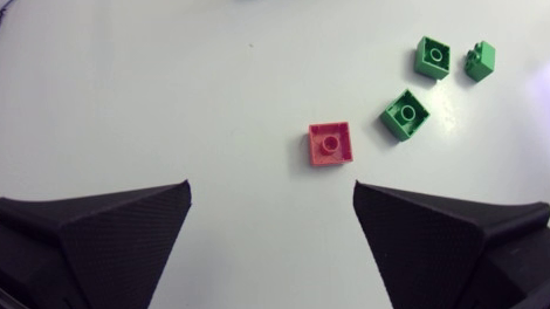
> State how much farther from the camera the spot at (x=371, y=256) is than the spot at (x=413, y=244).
14.2 cm
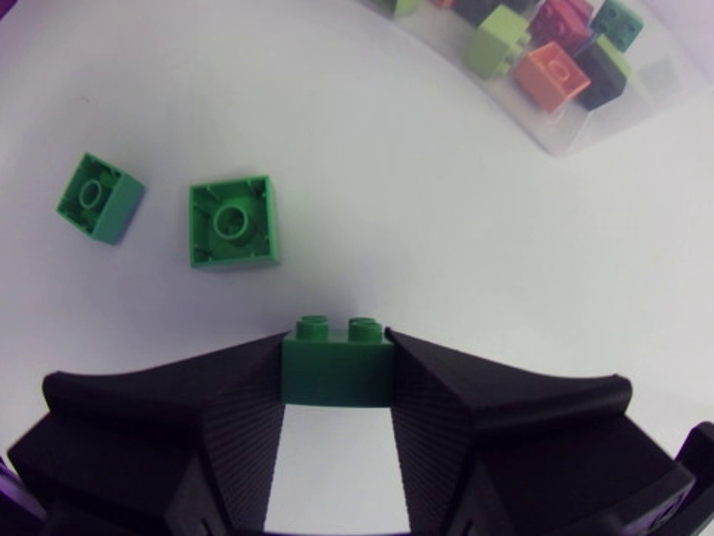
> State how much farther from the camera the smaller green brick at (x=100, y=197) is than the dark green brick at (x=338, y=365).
2.3 cm
